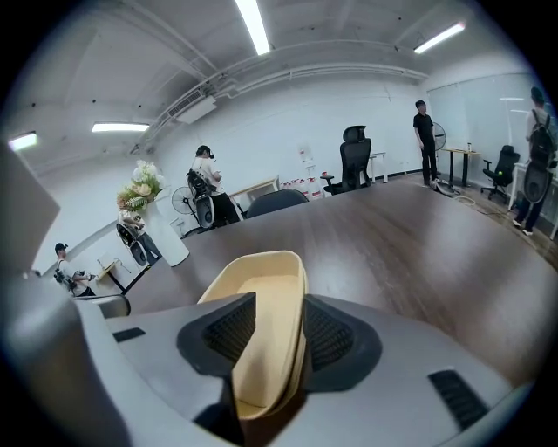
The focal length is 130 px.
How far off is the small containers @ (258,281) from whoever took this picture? 15.5 centimeters
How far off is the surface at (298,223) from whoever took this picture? 37.7 centimeters
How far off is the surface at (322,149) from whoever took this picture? 251.9 centimeters
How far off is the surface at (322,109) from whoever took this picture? 215.5 centimeters
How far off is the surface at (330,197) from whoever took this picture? 47.6 centimeters
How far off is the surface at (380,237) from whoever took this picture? 21.7 centimeters
